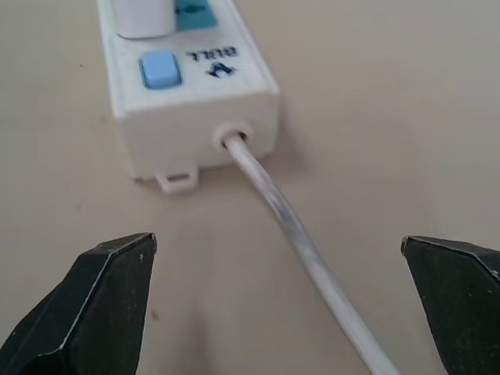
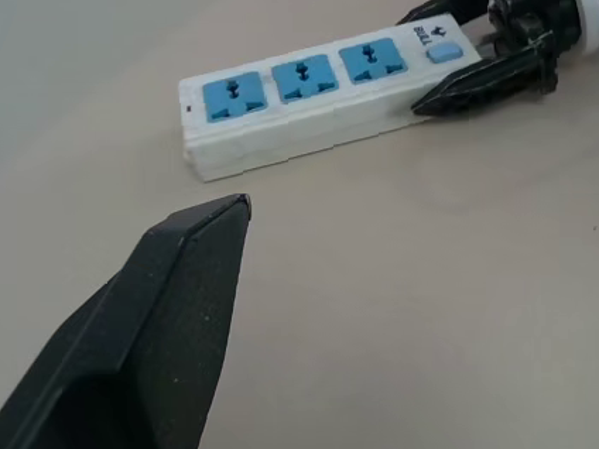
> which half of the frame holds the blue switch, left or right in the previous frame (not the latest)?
left
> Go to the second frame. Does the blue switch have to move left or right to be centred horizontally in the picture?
left
